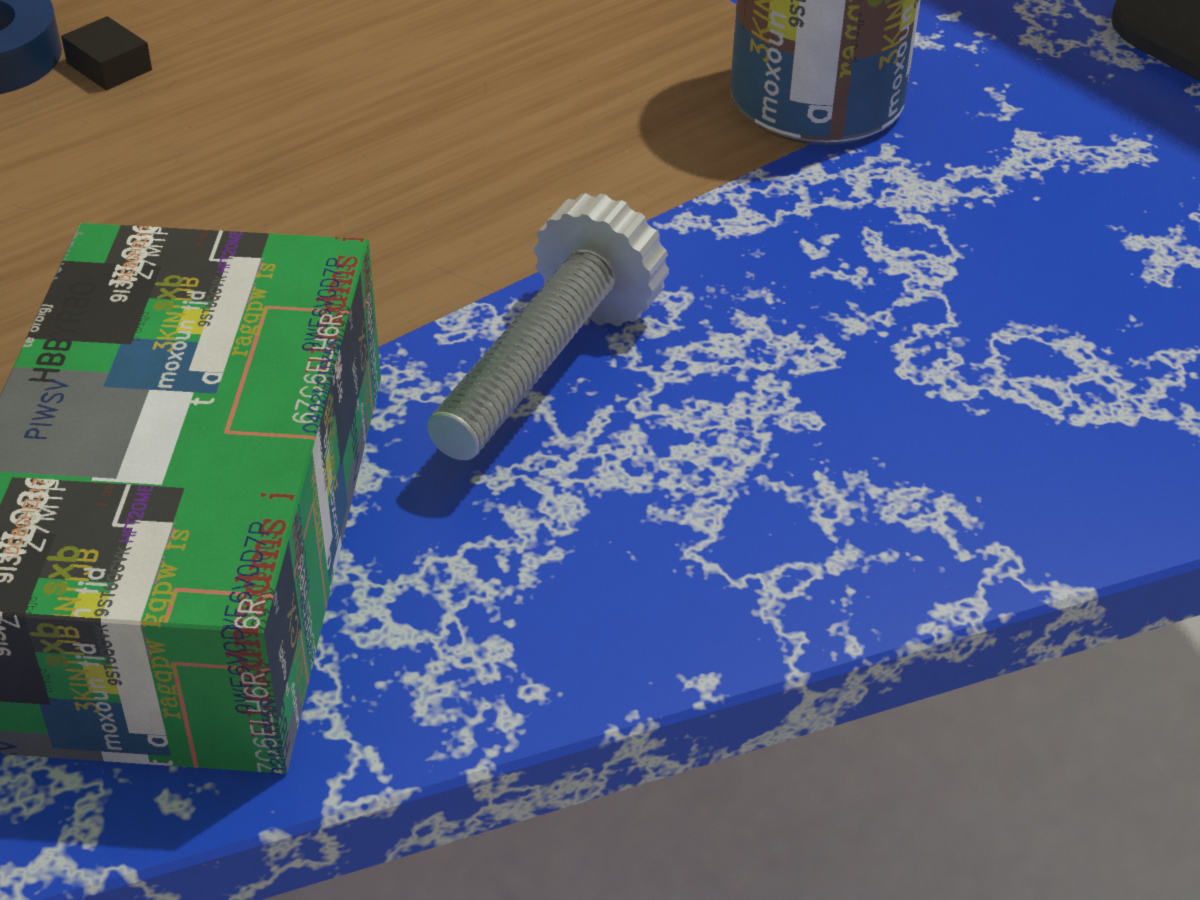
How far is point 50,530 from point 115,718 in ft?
0.183

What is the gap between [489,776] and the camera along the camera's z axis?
0.536 metres

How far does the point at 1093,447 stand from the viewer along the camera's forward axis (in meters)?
0.638

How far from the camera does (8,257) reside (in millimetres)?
705

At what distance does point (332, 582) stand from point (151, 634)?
99 millimetres

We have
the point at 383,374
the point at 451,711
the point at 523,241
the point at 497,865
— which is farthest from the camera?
the point at 497,865

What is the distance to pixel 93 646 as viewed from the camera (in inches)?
19.64

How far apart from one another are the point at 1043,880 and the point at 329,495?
2.772 ft

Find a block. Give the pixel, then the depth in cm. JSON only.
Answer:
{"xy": [106, 53], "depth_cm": 78.4}

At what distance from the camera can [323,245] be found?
0.610 m

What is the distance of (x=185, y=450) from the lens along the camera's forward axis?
53.9cm

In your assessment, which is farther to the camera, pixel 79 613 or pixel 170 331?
pixel 170 331

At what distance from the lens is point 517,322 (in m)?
0.632

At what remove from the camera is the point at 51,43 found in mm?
795

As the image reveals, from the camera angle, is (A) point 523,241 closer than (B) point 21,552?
No

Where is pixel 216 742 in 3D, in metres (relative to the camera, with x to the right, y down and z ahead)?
(-0.108, 0.083, 0.524)

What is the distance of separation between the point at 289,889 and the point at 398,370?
200 millimetres

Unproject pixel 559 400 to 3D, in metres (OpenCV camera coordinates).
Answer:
(-0.014, -0.017, 0.651)
